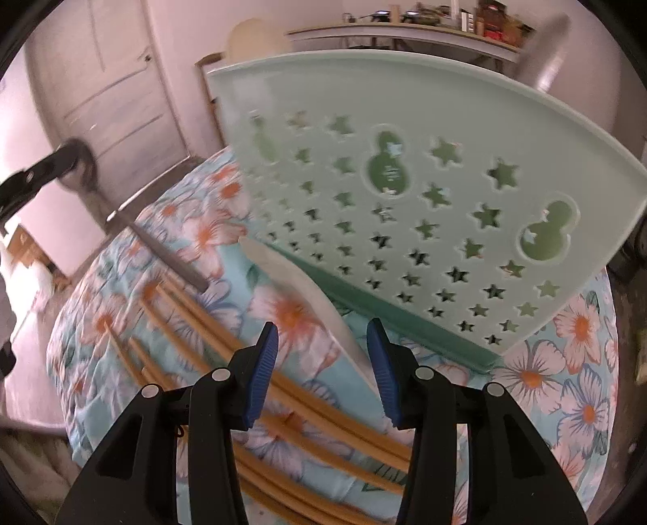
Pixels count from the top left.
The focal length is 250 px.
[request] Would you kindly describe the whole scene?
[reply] A camera on a gripper looks down at a table covered with a floral cloth, where a perforated plastic basket stands near several long wooden sticks. A pale curved utensil lies by the basket, and a dark-handled metal utensil is off to the left. A pale door and a shelf holding assorted items are in the background.
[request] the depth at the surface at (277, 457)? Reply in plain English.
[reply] 10.6 cm or so.
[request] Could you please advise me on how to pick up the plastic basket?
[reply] Grip its thin rim gently.
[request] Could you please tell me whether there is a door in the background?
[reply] Yes, there is.
